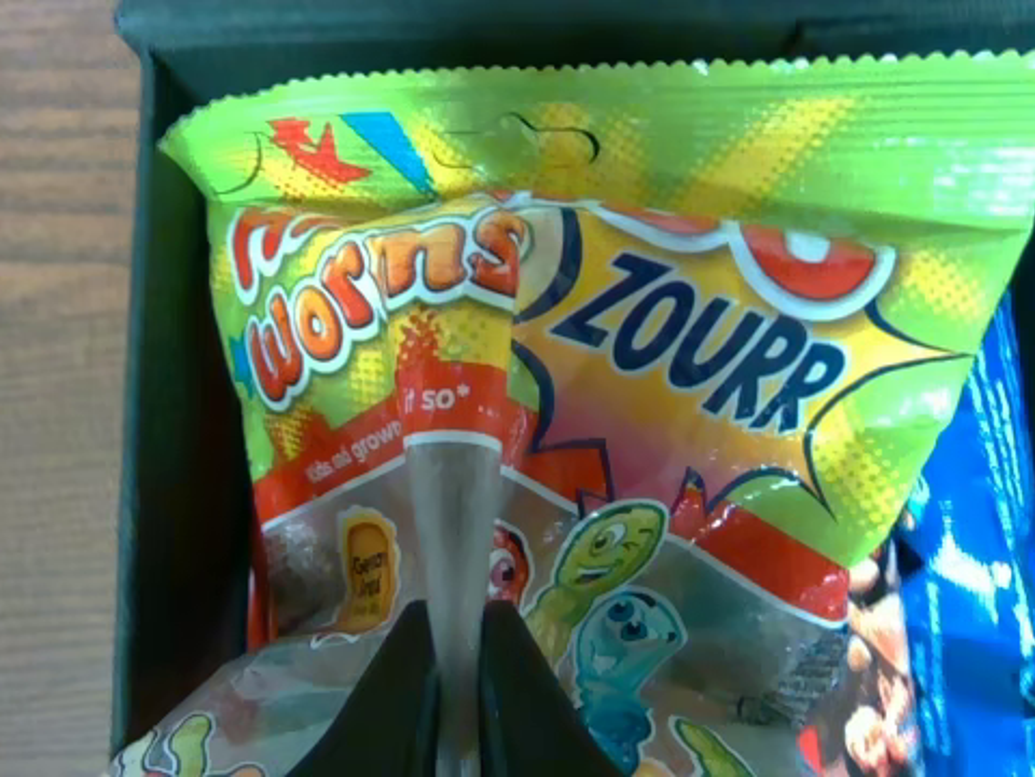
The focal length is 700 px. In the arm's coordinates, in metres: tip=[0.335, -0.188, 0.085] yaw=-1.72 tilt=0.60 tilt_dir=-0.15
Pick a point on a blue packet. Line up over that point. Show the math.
Blue packet: pixel (999, 713)
Spot straight below the gripper: (453, 565)
Gap right in the picture: about 0.107 m
Gap up in the picture: about -0.022 m
Picture right, in the arm's axes = (cos(yaw), sin(yaw)) = (cos(-1.72), sin(-1.72)) = (-0.149, -0.989)
Picture up, in the arm's axes = (-sin(yaw), cos(yaw)) = (0.989, -0.149)
Move = gap right * picture right + gap up * picture up = 0.107 * (-0.149, -0.989) + (-0.022) * (0.989, -0.149) = (-0.038, -0.103) m
New position = tip + move = (0.335, -0.188) + (-0.038, -0.103) = (0.297, -0.291) m
Length of the move = sqrt((-0.038)^2 + (-0.103)^2) = 0.110 m
Already lined up (within 0.02 m)? 0.110 >= 0.02, so no
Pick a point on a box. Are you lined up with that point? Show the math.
Box: pixel (218, 50)
Spot straight below the gripper: (453, 565)
Gap right in the picture: about -0.042 m
Gap up in the picture: about 0.097 m
Picture right, in the arm's axes = (cos(yaw), sin(yaw)) = (cos(-1.72), sin(-1.72)) = (-0.149, -0.989)
Picture up, in the arm's axes = (-sin(yaw), cos(yaw)) = (0.989, -0.149)
Move = gap right * picture right + gap up * picture up = -0.042 * (-0.149, -0.989) + 0.097 * (0.989, -0.149) = (0.102, 0.027) m
New position = tip + move = (0.335, -0.188) + (0.102, 0.027) = (0.437, -0.161) m
Length of the move = sqrt(0.102^2 + 0.027^2) = 0.106 m
Lined up (within 0.02 m)? 0.106 >= 0.02, so no
